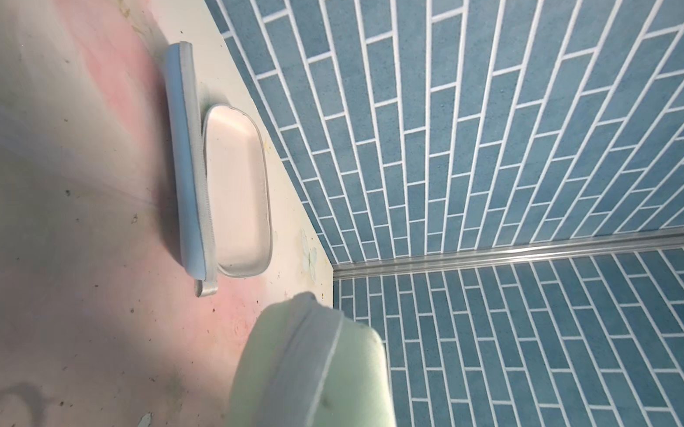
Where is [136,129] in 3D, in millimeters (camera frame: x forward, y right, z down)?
(210, -159, -61)

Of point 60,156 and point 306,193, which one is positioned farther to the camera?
point 306,193

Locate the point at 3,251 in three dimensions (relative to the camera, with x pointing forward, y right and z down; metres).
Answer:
(0.120, -0.164, 0.017)

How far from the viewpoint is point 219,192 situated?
30.7 centimetres

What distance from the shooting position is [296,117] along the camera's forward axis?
0.487 meters

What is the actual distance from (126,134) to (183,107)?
4.8 cm

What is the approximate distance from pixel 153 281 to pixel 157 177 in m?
0.079

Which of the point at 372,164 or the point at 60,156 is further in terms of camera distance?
the point at 372,164

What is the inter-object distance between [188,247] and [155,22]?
0.198 m

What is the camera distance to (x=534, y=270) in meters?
0.778

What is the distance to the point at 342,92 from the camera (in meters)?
0.459

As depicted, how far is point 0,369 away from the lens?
112 mm

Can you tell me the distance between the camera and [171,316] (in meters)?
0.216

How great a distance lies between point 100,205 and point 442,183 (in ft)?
1.862

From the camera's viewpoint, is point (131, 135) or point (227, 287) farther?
point (227, 287)

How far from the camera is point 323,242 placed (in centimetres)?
77.6

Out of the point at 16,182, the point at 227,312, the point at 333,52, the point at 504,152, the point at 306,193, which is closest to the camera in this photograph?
the point at 16,182

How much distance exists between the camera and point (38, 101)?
0.482 ft

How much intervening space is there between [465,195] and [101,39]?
24.35 inches

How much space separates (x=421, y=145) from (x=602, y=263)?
55.3 cm

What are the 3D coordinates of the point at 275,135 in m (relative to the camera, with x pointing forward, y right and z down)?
(0.510, -0.119, -0.126)

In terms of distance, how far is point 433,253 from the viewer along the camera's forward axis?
0.822 metres

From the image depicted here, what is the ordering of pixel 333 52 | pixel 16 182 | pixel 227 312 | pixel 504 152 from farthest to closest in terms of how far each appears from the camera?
pixel 504 152, pixel 333 52, pixel 227 312, pixel 16 182
